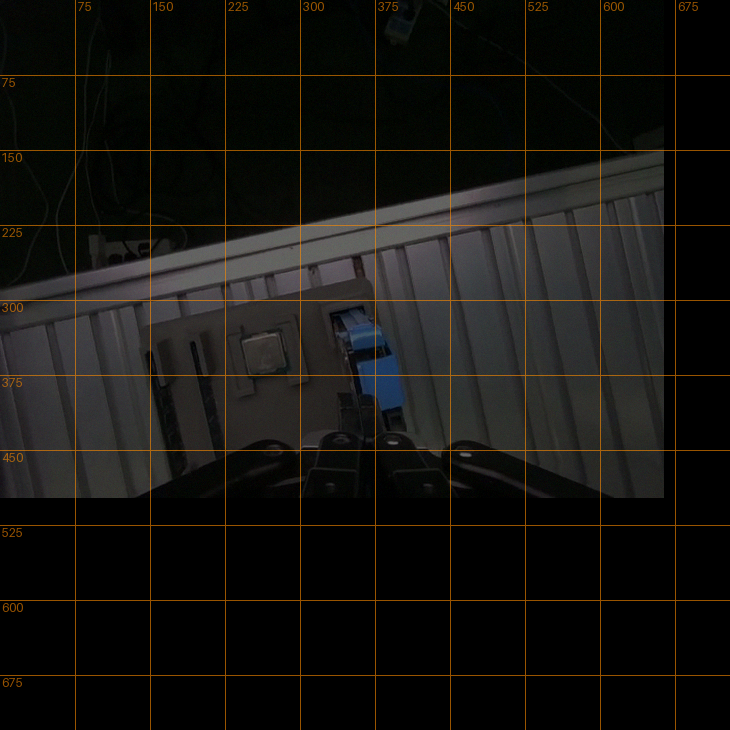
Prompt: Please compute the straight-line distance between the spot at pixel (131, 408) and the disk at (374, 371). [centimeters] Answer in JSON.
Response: {"value_cm": 26.3}

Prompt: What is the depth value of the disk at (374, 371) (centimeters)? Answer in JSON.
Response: {"value_cm": 20.8}

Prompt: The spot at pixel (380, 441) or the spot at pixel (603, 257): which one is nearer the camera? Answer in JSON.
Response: {"value": "spot at pixel (380, 441)"}

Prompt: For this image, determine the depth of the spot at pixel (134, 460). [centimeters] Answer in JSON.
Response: {"value_cm": 36.1}

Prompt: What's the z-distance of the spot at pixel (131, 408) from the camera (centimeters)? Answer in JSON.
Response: {"value_cm": 36.2}

